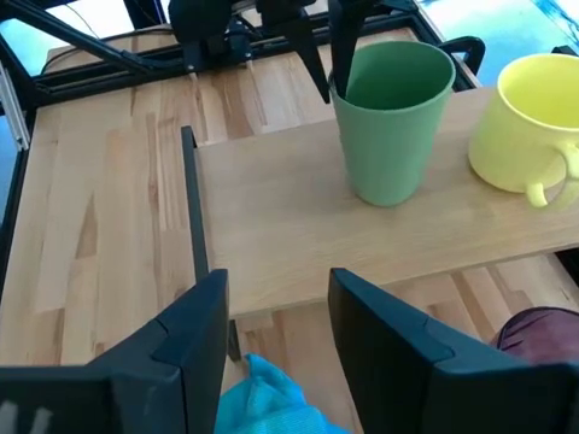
If I put my fingers on the right side of the green cup, from the camera's view, are they between the green cup and the yellow mug?
Answer: Yes.
Would a robot be mistaken if it reported that the green cup appears left of the yellow mug in the camera image?
Answer: No.
